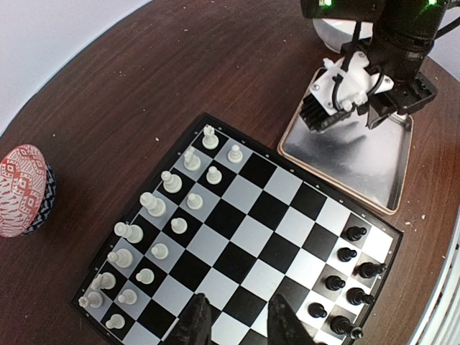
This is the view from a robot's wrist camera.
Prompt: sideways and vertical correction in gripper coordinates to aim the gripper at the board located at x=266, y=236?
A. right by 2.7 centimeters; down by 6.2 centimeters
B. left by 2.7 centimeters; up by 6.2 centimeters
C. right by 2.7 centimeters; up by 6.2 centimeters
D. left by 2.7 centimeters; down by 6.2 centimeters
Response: A. right by 2.7 centimeters; down by 6.2 centimeters

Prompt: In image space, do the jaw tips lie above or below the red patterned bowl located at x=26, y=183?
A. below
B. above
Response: A. below

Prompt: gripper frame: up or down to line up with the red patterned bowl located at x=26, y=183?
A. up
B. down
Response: B. down

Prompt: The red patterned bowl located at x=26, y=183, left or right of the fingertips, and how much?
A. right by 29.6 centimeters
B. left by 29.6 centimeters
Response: B. left by 29.6 centimeters

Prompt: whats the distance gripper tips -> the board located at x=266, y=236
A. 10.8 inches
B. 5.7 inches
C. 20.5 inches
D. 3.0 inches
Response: B. 5.7 inches

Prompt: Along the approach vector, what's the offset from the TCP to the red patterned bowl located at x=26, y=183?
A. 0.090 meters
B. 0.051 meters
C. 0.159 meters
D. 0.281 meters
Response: C. 0.159 meters

